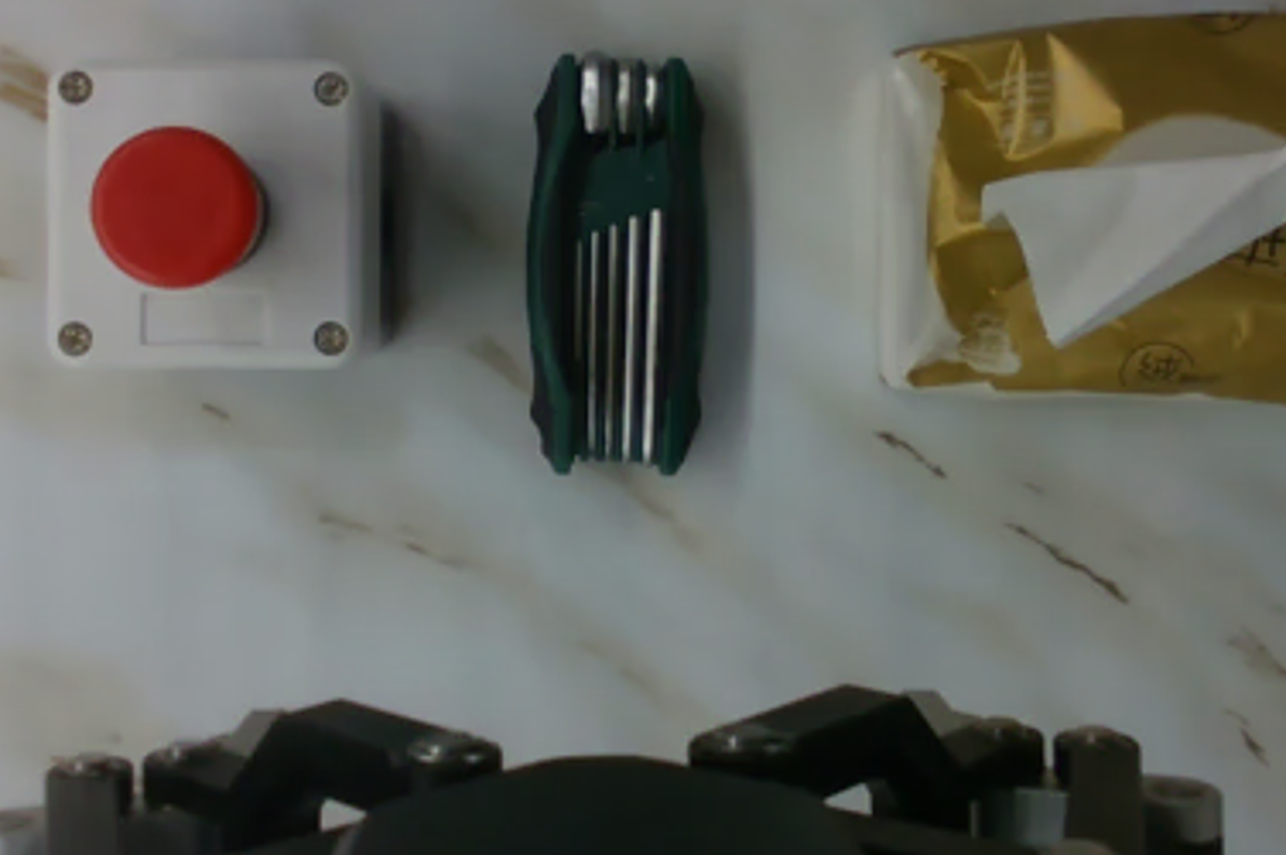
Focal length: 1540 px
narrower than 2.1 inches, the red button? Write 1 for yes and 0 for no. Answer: 1
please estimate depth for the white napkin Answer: 14 inches
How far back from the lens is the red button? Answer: 13 inches
